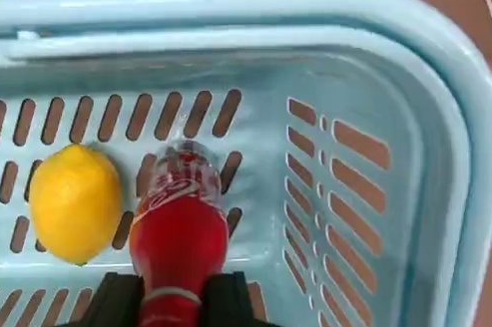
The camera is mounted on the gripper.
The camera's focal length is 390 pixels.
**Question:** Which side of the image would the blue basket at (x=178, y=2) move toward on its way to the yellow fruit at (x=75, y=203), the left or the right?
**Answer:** left

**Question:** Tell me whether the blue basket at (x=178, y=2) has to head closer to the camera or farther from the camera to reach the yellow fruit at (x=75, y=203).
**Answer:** farther

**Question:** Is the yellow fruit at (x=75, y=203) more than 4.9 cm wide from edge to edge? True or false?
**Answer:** true

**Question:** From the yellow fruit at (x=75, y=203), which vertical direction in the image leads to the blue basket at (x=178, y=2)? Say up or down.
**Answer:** up

